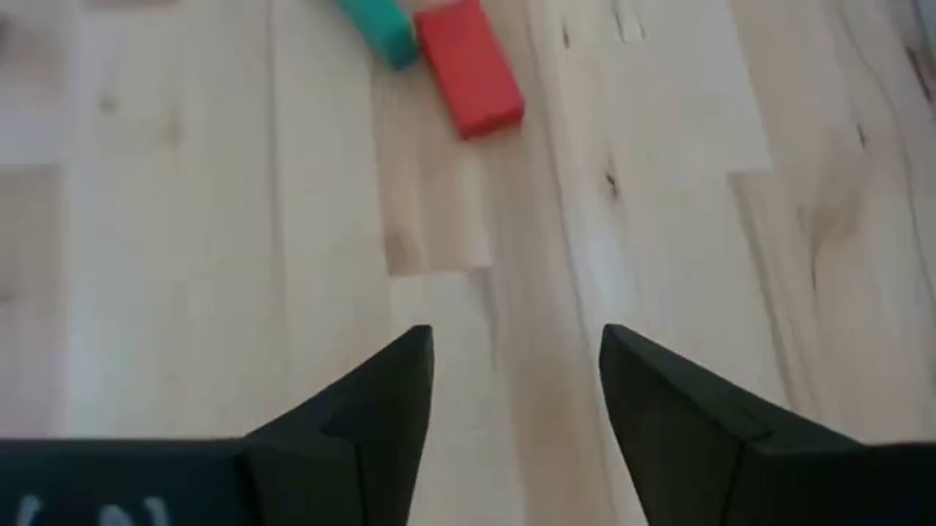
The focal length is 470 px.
If the gripper and the teal block seen at <395, 46> were listed in the camera's left-to-right order, would the teal block seen at <395, 46> come first? yes
If the teal block seen at <395, 46> were slid left in the camera's view with the gripper held still, would the two get closer? no
